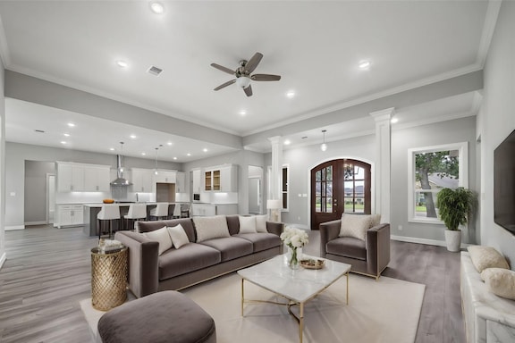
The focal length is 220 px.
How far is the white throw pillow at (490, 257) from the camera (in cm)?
203.9
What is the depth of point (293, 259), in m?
2.467
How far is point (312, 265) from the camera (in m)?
2.514
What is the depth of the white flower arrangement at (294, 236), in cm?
245.1
